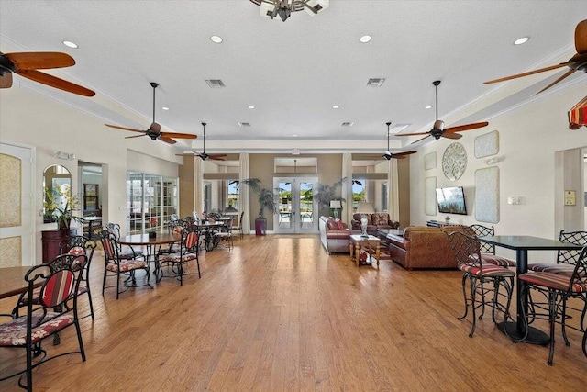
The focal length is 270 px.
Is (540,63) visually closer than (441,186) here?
Yes

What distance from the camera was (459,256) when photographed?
3.39 metres

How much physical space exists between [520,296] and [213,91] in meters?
6.02

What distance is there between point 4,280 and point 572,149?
7901 mm

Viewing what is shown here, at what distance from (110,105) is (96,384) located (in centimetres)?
594

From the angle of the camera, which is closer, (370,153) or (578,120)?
(578,120)

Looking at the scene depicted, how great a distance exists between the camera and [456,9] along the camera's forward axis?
3.23m

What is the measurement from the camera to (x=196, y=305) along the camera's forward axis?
3.72 m

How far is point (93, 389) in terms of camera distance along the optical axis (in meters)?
2.09

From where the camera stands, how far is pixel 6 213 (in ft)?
15.4

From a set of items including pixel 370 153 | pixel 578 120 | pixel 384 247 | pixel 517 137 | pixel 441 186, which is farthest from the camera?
pixel 370 153

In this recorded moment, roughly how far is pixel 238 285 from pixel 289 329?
1.76 metres

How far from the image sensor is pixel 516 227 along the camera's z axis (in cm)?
584

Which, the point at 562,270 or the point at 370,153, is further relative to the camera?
the point at 370,153

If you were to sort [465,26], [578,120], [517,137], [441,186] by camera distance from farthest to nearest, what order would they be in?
1. [441,186]
2. [517,137]
3. [465,26]
4. [578,120]

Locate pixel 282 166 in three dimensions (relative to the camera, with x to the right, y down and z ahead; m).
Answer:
(-0.46, -1.28, 11.86)

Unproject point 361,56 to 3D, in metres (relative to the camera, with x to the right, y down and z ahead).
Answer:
(1.09, -2.22, 4.33)

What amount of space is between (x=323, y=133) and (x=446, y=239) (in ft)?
18.1

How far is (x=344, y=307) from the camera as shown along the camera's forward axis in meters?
3.64

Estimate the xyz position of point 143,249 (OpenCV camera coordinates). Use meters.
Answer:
(-4.04, 1.43, 7.30)

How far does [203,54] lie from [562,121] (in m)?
6.33

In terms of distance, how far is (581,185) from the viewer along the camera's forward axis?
16.6 ft

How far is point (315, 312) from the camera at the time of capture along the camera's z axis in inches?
136
